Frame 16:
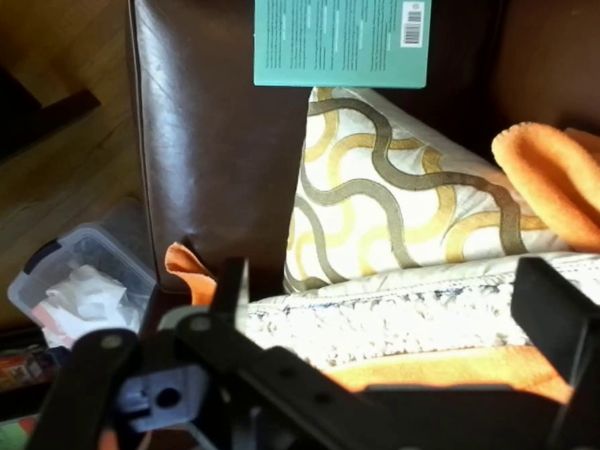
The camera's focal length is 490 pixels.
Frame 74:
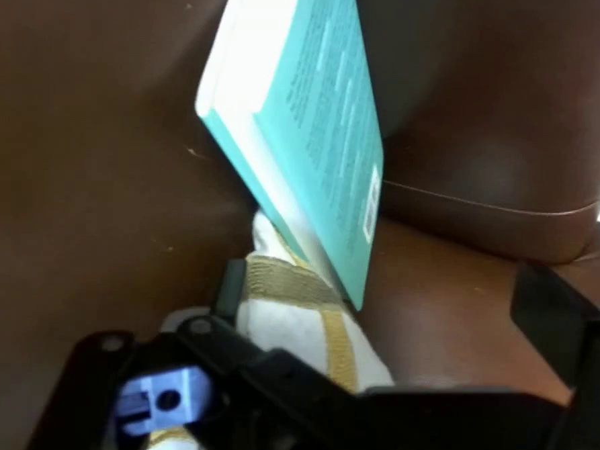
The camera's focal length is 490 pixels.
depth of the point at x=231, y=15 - 20.1 cm
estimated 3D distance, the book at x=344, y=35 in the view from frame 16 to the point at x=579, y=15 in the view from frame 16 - 28.0 cm
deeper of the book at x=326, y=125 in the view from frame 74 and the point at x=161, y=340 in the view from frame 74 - the book at x=326, y=125 in the view from frame 74
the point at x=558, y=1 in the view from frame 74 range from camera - 26.3 cm
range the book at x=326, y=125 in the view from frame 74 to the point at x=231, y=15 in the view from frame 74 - 7.9 cm
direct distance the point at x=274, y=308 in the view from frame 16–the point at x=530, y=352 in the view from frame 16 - 30.5 cm
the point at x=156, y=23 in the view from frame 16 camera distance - 68.9 cm
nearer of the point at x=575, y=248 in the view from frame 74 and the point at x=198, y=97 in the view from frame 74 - the point at x=198, y=97 in the view from frame 74
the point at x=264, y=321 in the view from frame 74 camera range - 22.2 cm
